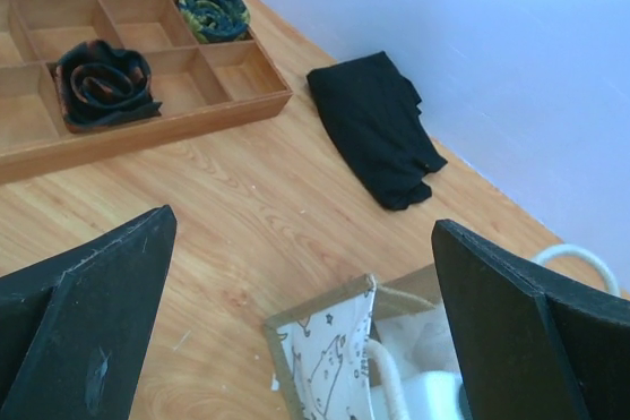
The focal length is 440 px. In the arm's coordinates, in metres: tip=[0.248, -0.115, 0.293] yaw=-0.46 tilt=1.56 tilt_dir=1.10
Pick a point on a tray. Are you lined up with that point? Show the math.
Tray: at (2, 130)
Spot straight below the gripper: (131, 393)
Gap right in the picture ≈ -0.169 m
Gap up in the picture ≈ 0.193 m
Picture right, in the arm's axes = (cos(yaw), sin(yaw)) = (cos(-0.46), sin(-0.46)) = (0.896, -0.444)
Picture up, in the arm's axes = (-sin(yaw), cos(yaw)) = (0.444, 0.896)
Move = gap right · picture right + gap up · picture up = -0.169 · (0.896, -0.444) + 0.193 · (0.444, 0.896) = (-0.066, 0.248) m
Goal = tip + move = (0.248, -0.115) + (-0.066, 0.248) = (0.182, 0.133) m
Length of the move = √((-0.066)² + 0.248²) = 0.257 m
Lined up (within 0.02 m)? 0.257 ≥ 0.02, so no
